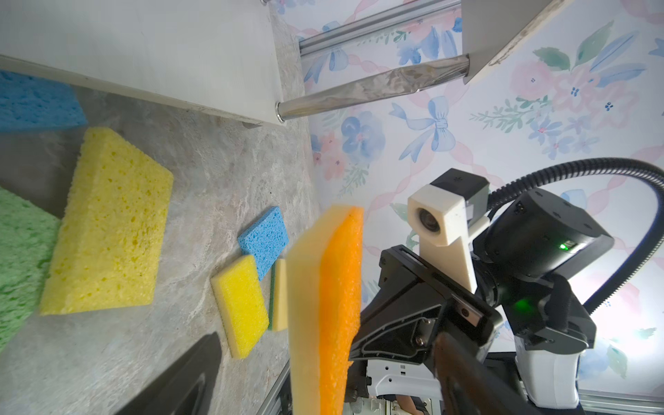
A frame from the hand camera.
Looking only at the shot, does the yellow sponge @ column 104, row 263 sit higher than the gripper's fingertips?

Yes.

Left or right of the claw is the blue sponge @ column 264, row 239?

Should be left.

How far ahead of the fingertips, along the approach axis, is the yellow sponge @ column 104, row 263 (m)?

0.075 meters more.

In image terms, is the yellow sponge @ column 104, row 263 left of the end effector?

yes

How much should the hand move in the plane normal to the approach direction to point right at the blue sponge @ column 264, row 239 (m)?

Shift 0.101 meters left and 0.126 meters down.

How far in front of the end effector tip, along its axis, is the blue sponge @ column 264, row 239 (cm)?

27.2 centimeters forward.

